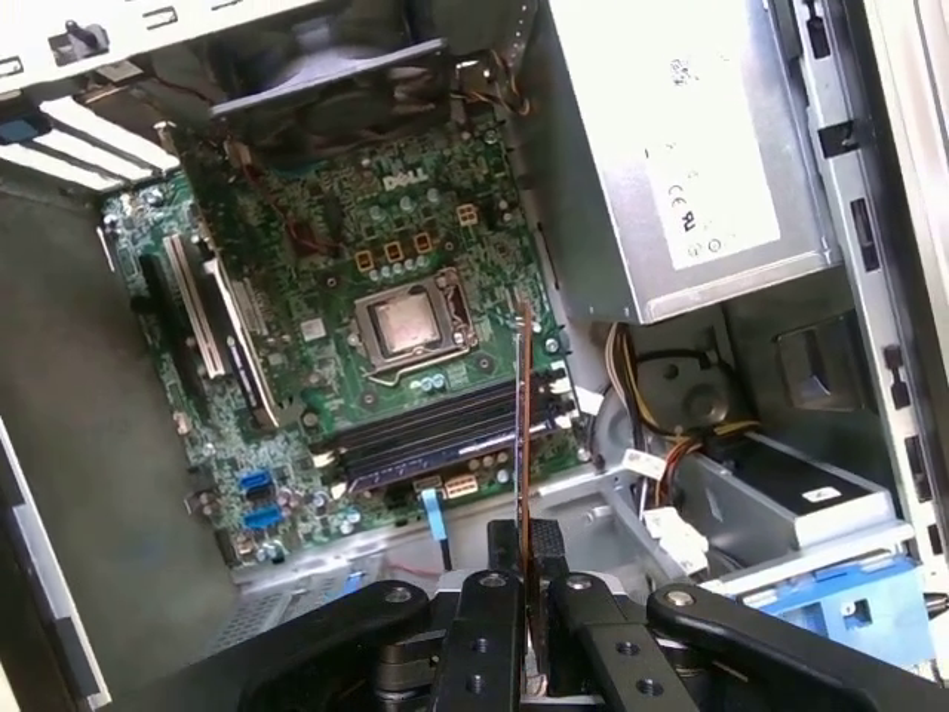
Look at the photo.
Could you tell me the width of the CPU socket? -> That'd be about 67 millimetres.
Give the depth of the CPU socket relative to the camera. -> It's 358 millimetres away.
